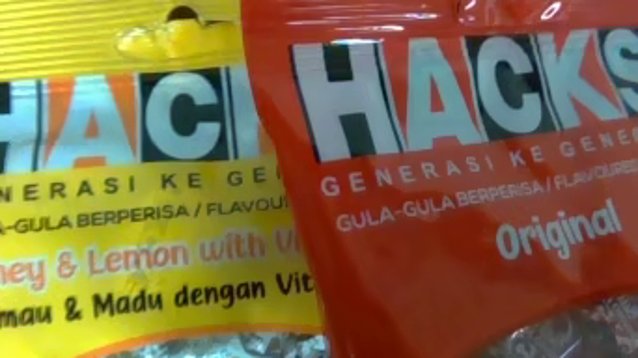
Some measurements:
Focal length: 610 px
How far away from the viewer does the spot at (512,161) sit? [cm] 11.5 cm
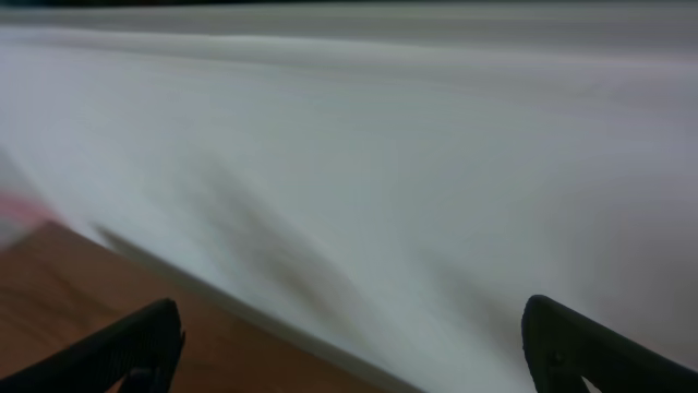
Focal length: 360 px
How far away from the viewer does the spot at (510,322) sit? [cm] 29.2 cm
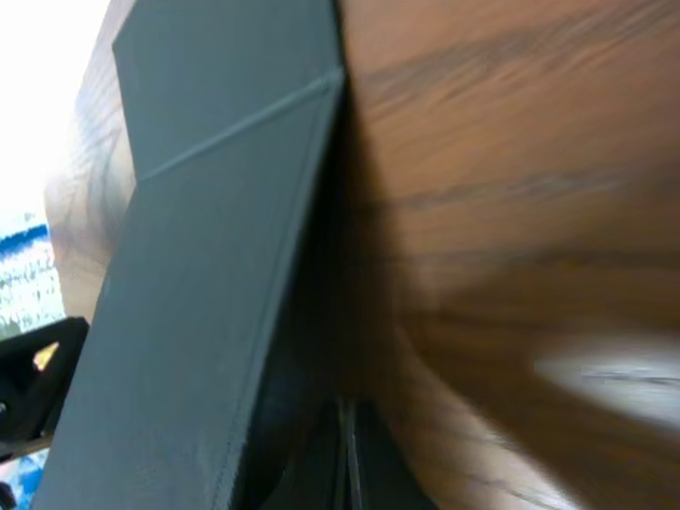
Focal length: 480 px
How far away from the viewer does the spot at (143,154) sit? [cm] 24.7 cm
